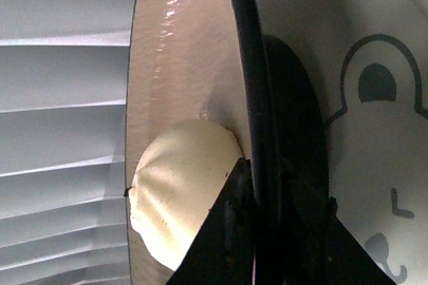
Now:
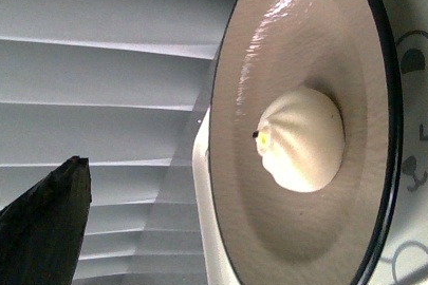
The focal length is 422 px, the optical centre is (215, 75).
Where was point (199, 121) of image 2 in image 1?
hidden
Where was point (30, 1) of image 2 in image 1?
out of view
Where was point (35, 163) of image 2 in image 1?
out of view
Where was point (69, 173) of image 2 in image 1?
on the gripper
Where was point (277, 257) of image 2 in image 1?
out of view
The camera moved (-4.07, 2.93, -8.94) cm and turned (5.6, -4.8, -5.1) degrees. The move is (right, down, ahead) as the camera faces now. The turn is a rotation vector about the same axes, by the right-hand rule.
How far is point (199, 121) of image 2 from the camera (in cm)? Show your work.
In image 1: hidden, so can't triangulate
Estimated depth ≈ 62.0 cm
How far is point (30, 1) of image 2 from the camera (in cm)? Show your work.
In image 1: out of view, so can't triangulate
Estimated depth ≈ 45.6 cm
